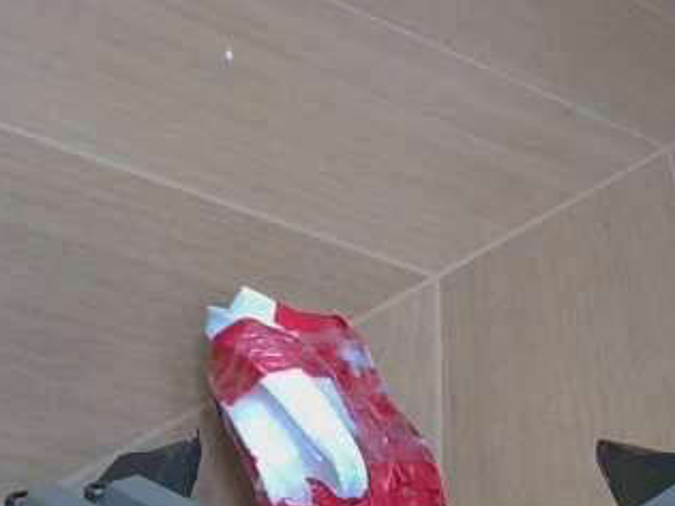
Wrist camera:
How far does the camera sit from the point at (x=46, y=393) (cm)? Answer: approximately 20.9 centimetres
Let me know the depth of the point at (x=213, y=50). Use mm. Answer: approximately 313 millimetres
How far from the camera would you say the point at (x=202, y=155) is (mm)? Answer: approximately 278 millimetres
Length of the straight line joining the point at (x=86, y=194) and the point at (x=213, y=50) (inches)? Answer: approximately 3.5 inches
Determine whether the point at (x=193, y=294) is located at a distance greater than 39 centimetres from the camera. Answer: nope
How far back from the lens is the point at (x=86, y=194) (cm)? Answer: approximately 25.0 centimetres
